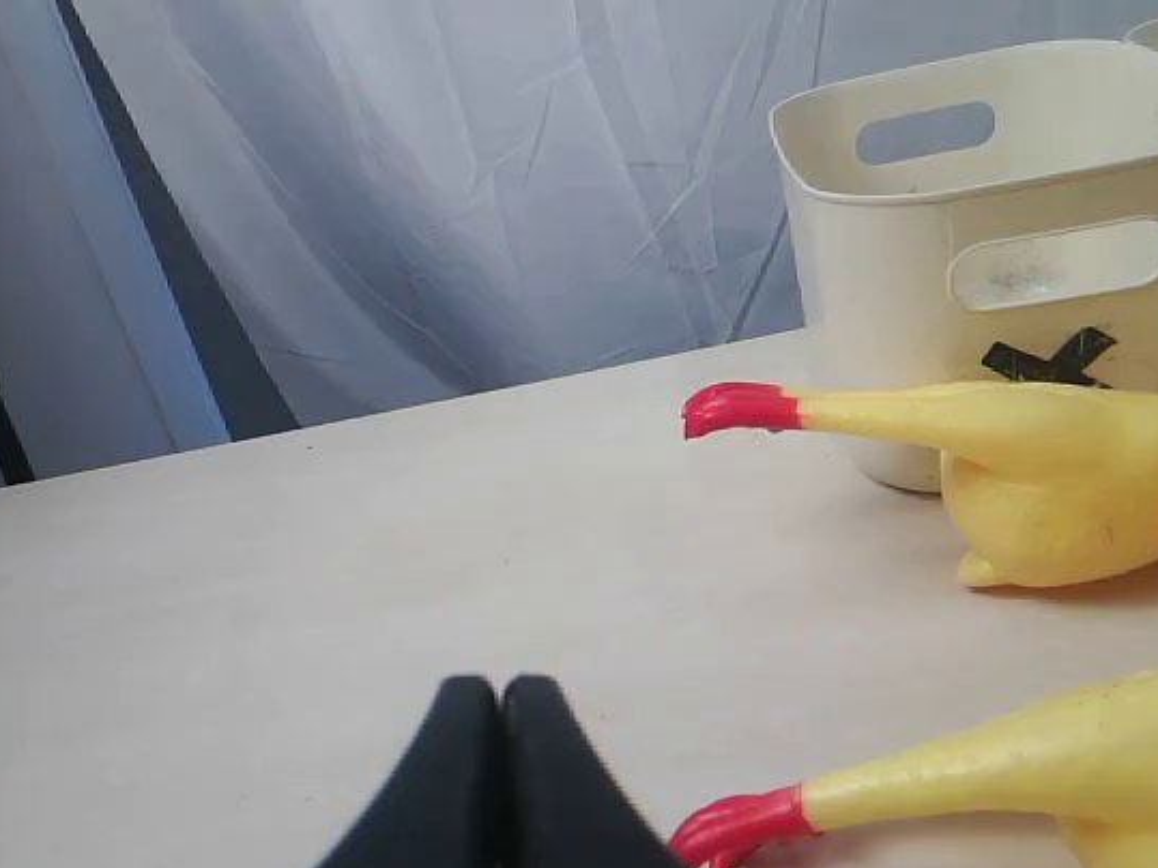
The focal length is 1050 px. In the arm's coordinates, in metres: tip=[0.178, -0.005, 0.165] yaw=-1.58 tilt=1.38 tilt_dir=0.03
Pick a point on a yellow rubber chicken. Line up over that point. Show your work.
Yellow rubber chicken: pixel (1060, 473)
Spot straight below the gripper: below the picture
Gap right in the picture ≈ 0.175 m
Gap up in the picture ≈ 0.239 m
Picture right, in the arm's axes = (cos(yaw), sin(yaw)) = (cos(-1.58), sin(-1.58)) = (-0.009, -1.000)
Picture up, in the arm's axes = (-sin(yaw), cos(yaw)) = (1.000, -0.009)
Move = gap right · picture right + gap up · picture up = 0.175 · (-0.009, -1.000) + 0.239 · (1.000, -0.009) = (0.237, -0.177) m
Target = tip + move = (0.178, -0.005) + (0.237, -0.177) = (0.415, -0.182) m
Length of the move = √(0.237² + (-0.177)²) = 0.296 m
Already lined up (within 0.02 m)? 0.296 ≥ 0.02, so no
